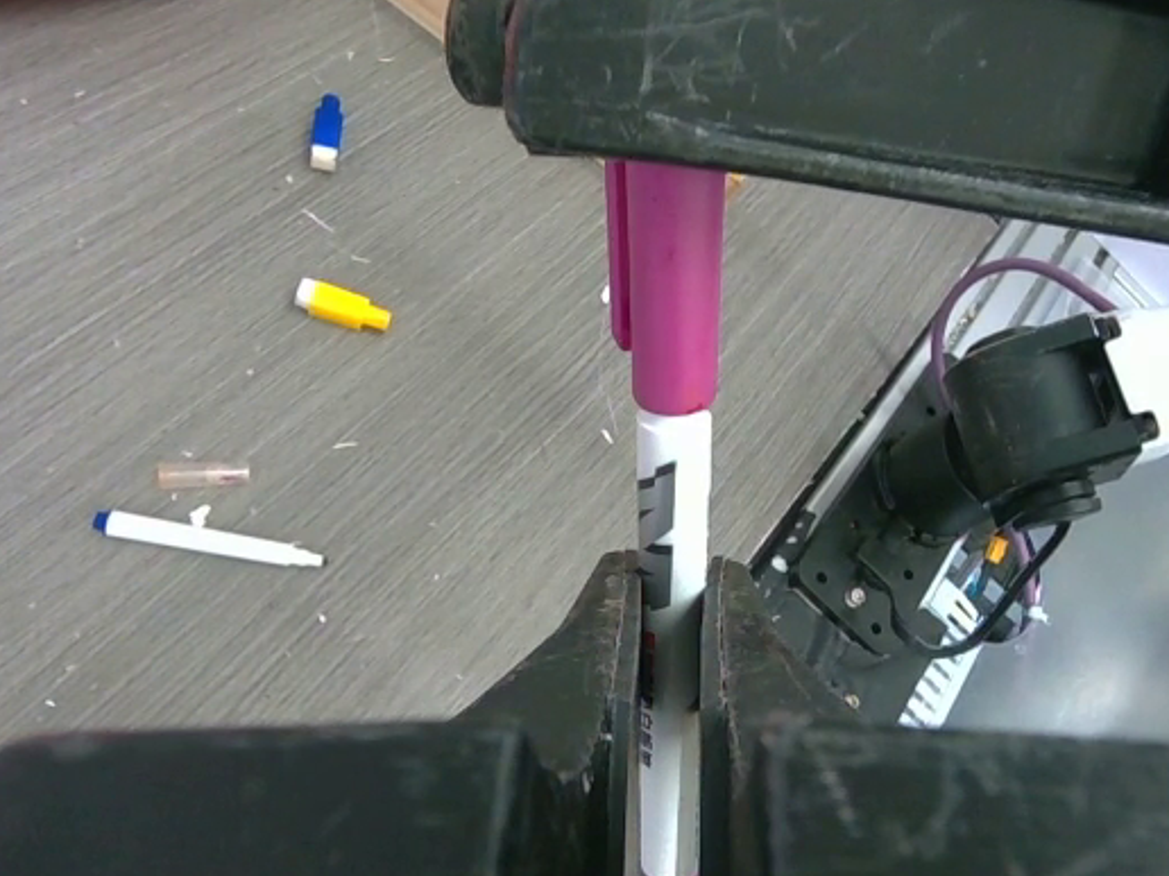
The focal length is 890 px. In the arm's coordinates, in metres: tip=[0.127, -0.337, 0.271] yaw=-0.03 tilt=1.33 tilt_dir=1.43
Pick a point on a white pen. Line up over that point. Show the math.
White pen: pixel (116, 524)
Where the gripper would land: (409, 752)
Error right in the image ≈ -0.121 m
Error up in the image ≈ 0.074 m
Image right, in the arm's axes = (cos(yaw), sin(yaw)) = (cos(-0.03), sin(-0.03)) = (1.000, -0.030)
Image up, in the arm's axes = (-sin(yaw), cos(yaw)) = (0.030, 1.000)
Move = error right × image right + error up × image up = -0.121 × (1.000, -0.030) + 0.074 × (0.030, 1.000) = (-0.119, 0.078) m
New position = tip + move = (0.127, -0.337) + (-0.119, 0.078) = (0.008, -0.259) m
Length of the move = √((-0.119)² + 0.078²) = 0.142 m
Lined up before moving (within 0.02 m)? 0.142 ≥ 0.02, so no
